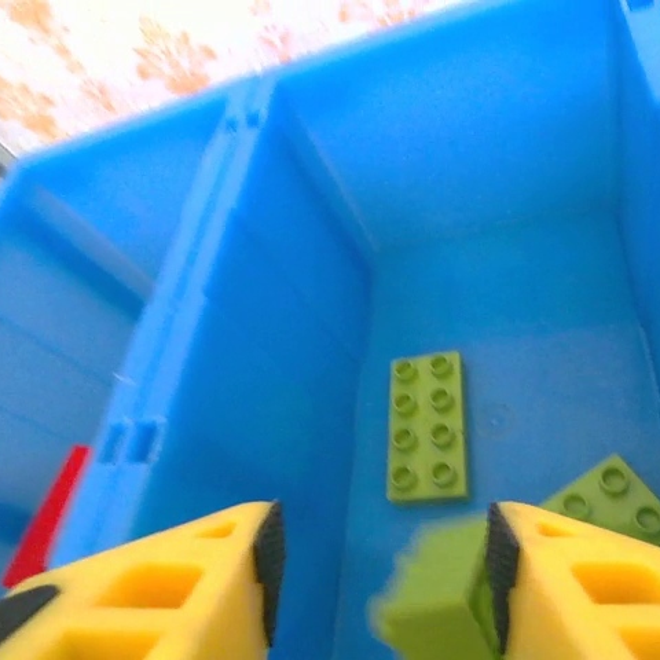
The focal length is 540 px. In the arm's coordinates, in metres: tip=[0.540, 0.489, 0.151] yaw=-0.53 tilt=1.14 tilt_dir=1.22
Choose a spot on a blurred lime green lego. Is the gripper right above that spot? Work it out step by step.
Blurred lime green lego: at (442, 605)
Going straight down, the gripper lands at: (434, 563)
Error right in the image ≈ 0.002 m
Error up in the image ≈ -0.009 m
Image right, in the arm's axes = (cos(yaw), sin(yaw)) = (cos(-0.53), sin(-0.53)) = (0.863, -0.506)
Image up, in the arm's axes = (-sin(yaw), cos(yaw)) = (0.506, 0.863)
Move = error right × image right + error up × image up = 0.002 × (0.863, -0.506) + (-0.009) × (0.506, 0.863) = (-0.003, -0.009) m
Goal = tip + move = (0.540, 0.489) + (-0.003, -0.009) = (0.537, 0.480) m
Length of the move = √((-0.003)² + (-0.009)²) = 0.009 m
Lined up (within 0.02 m)? 0.009 < 0.02, so yes
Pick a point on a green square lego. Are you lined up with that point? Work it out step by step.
Green square lego: at (613, 498)
Going straight down, the gripper lands at: (434, 563)
Error right in the image ≈ 0.040 m
Error up in the image ≈ 0.035 m
Image right, in the arm's axes = (cos(yaw), sin(yaw)) = (cos(-0.53), sin(-0.53)) = (0.863, -0.506)
Image up, in the arm's axes = (-sin(yaw), cos(yaw)) = (0.506, 0.863)
Move = error right × image right + error up × image up = 0.040 × (0.863, -0.506) + 0.035 × (0.506, 0.863) = (0.052, 0.010) m
Goal = tip + move = (0.540, 0.489) + (0.052, 0.010) = (0.592, 0.499) m
Length of the move = √(0.052² + 0.010²) = 0.053 m
Lined up (within 0.02 m)? 0.053 ≥ 0.02, so no
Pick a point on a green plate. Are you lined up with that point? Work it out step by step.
Green plate: at (426, 424)
Going straight down, the gripper lands at: (434, 563)
Error right in the image ≈ -0.024 m
Error up in the image ≈ 0.074 m
Image right, in the arm's axes = (cos(yaw), sin(yaw)) = (cos(-0.53), sin(-0.53)) = (0.863, -0.506)
Image up, in the arm's axes = (-sin(yaw), cos(yaw)) = (0.506, 0.863)
Move = error right × image right + error up × image up = -0.024 × (0.863, -0.506) + 0.074 × (0.506, 0.863) = (0.017, 0.076) m
Goal = tip + move = (0.540, 0.489) + (0.017, 0.076) = (0.557, 0.565) m
Length of the move = √(0.017² + 0.076²) = 0.078 m
Lined up (within 0.02 m)? 0.078 ≥ 0.02, so no
